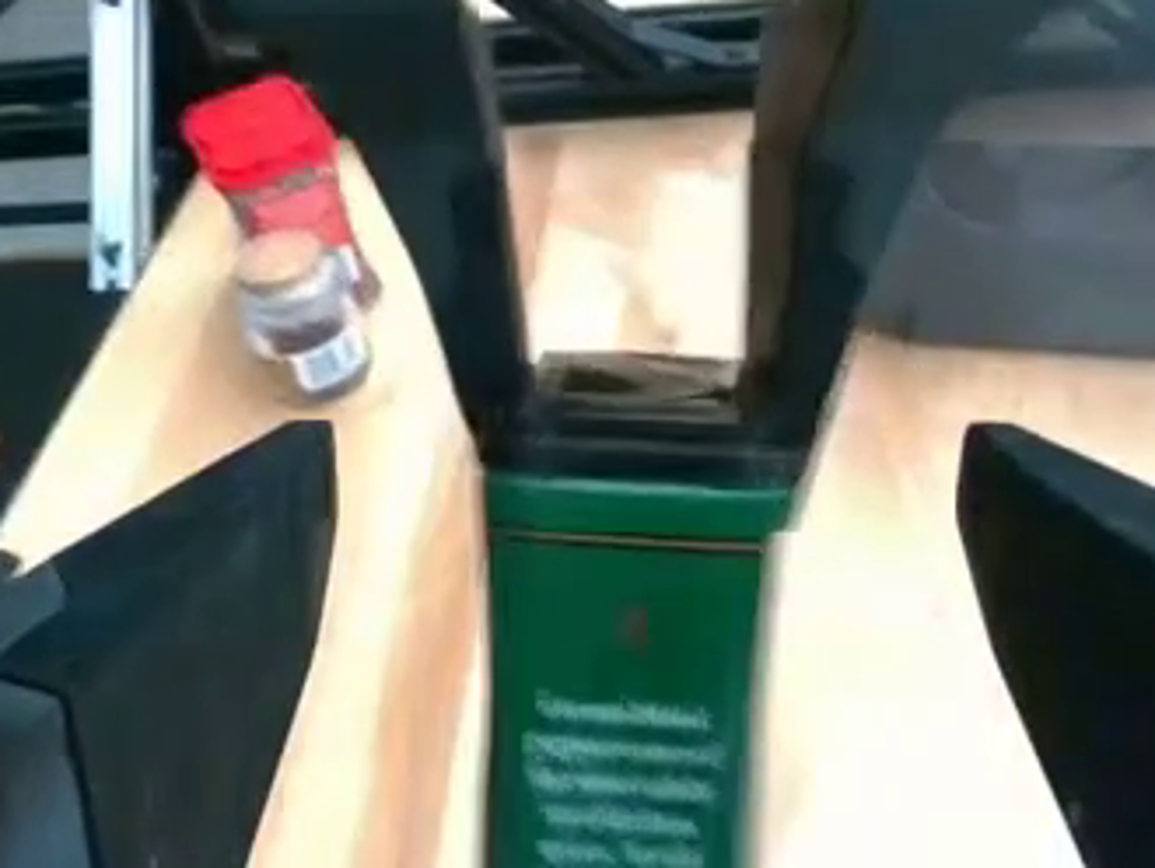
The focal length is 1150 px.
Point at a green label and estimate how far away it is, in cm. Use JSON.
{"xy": [624, 614], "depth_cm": 11.9}
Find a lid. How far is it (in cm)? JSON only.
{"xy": [260, 131], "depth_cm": 42.6}
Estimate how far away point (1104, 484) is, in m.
0.09
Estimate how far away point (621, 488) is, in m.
0.12
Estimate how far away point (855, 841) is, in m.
0.28
